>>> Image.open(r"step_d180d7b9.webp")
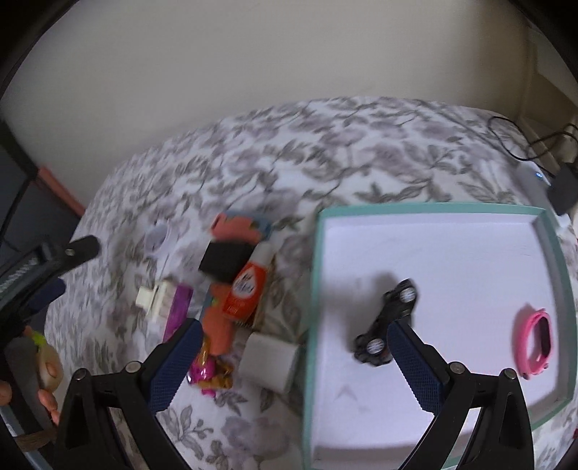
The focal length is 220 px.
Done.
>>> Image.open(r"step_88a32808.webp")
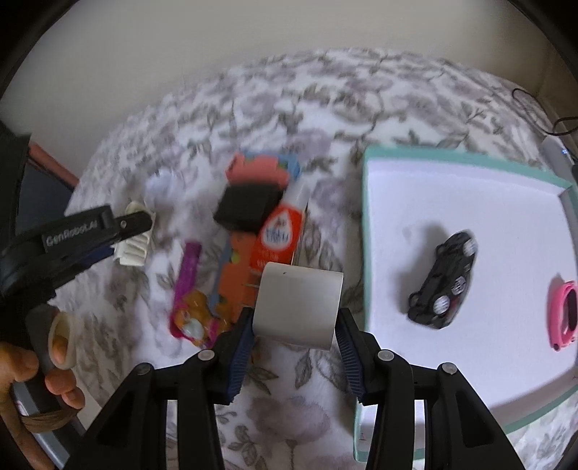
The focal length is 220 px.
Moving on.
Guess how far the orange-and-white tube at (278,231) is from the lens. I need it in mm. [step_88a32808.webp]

About 152 mm

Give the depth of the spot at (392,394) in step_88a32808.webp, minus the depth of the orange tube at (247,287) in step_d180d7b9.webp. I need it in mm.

-133 mm

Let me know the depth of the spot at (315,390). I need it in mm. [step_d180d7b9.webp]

About 149 mm

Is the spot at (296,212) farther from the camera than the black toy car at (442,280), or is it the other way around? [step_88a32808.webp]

The spot at (296,212)

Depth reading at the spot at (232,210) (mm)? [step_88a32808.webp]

About 179 mm

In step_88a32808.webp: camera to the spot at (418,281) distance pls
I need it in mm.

About 147 mm

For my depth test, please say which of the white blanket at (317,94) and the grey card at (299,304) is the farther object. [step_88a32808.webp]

The white blanket

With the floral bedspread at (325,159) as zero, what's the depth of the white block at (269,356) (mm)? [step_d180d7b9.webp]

About -119 mm

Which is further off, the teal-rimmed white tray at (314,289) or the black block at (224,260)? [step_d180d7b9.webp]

The black block

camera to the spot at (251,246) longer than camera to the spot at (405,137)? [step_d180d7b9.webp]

No

